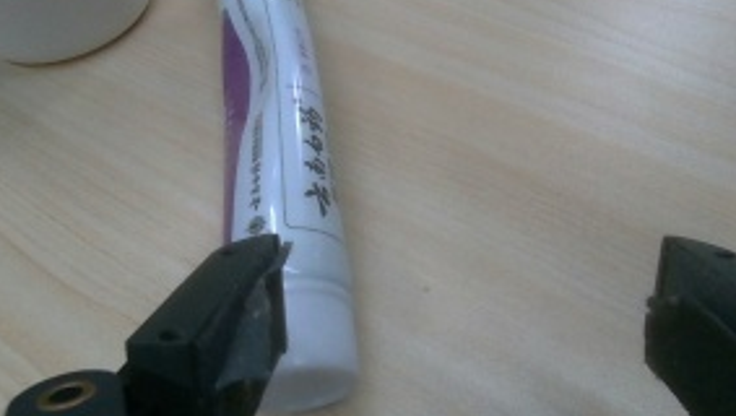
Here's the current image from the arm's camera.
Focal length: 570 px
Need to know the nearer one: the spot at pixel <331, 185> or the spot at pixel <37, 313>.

The spot at pixel <331, 185>.

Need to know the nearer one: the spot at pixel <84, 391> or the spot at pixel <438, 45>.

The spot at pixel <84, 391>.

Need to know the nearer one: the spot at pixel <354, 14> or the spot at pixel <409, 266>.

The spot at pixel <409, 266>.

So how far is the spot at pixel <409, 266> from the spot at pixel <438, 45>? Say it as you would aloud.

Nine centimetres.

